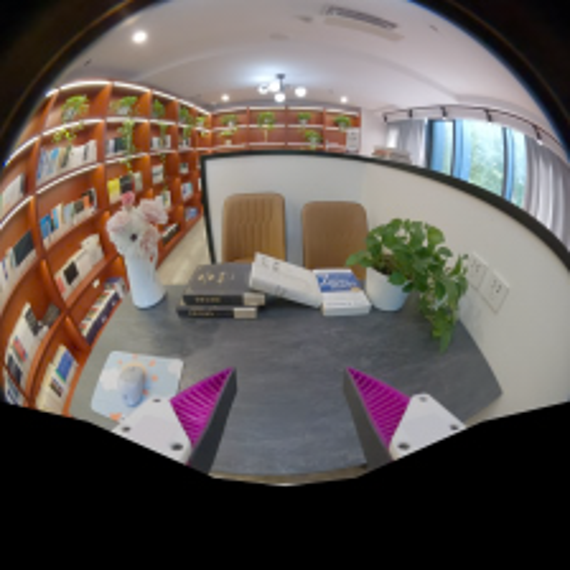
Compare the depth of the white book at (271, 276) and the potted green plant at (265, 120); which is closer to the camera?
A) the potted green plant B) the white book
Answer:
B)
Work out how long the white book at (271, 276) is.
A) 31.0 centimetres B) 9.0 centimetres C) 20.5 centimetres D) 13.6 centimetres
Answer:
C)
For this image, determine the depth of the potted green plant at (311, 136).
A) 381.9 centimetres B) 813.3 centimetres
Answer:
A)
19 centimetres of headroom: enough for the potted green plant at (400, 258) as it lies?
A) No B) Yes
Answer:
A)
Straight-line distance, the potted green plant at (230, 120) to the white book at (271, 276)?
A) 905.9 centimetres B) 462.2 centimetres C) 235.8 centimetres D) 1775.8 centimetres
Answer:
B)
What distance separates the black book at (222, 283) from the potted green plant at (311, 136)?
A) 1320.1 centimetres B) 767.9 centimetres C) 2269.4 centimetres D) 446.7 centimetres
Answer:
D)
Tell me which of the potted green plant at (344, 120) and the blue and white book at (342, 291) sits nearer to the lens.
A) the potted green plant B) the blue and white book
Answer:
B)
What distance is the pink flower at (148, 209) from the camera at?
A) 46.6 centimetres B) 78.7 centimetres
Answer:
A)
